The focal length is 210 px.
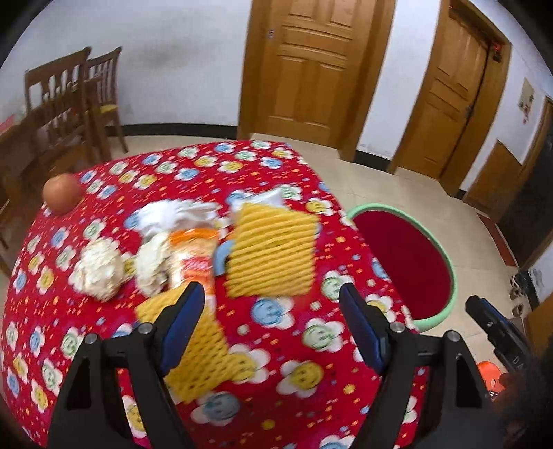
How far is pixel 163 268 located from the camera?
0.555 feet

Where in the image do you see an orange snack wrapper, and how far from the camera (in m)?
(195, 256), 0.173 m

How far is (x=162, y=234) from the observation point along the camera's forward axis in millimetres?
177

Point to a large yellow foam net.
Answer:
(273, 256)

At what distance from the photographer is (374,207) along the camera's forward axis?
36.1 cm

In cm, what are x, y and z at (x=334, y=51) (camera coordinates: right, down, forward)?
(46.5, -137.7, 116.9)

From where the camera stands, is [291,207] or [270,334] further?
[291,207]

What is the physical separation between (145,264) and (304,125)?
1818mm

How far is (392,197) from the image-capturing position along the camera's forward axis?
140.1 centimetres

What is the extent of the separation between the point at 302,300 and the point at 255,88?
1741 mm

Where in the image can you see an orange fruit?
(61, 194)

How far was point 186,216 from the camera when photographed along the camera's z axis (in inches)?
7.87

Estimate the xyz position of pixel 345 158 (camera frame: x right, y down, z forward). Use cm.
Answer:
(60.4, -59.3, 165.2)

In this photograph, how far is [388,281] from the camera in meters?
0.223

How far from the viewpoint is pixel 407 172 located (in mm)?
1788

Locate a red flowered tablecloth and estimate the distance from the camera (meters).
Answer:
(277, 166), 0.361 meters

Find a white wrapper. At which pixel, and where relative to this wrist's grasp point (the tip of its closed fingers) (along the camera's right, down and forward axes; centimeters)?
(176,216), offset (-9.6, -4.7, 6.5)

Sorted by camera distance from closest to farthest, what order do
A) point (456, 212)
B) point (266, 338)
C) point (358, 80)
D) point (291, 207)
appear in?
point (266, 338) → point (291, 207) → point (358, 80) → point (456, 212)

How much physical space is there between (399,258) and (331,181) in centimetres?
107.2

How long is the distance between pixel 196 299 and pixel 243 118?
1.695 m

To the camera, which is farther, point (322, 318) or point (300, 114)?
point (300, 114)

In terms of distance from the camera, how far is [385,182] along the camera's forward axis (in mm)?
1549
